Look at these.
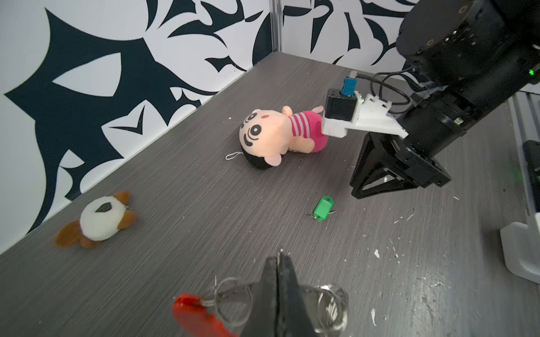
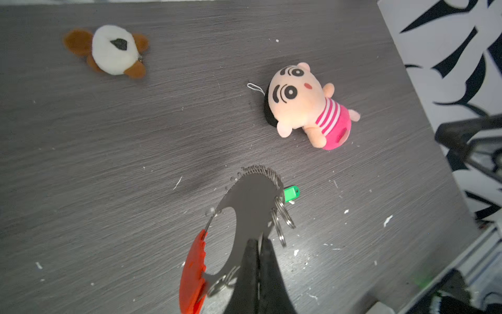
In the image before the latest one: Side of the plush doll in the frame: left.
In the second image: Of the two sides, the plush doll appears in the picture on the left.
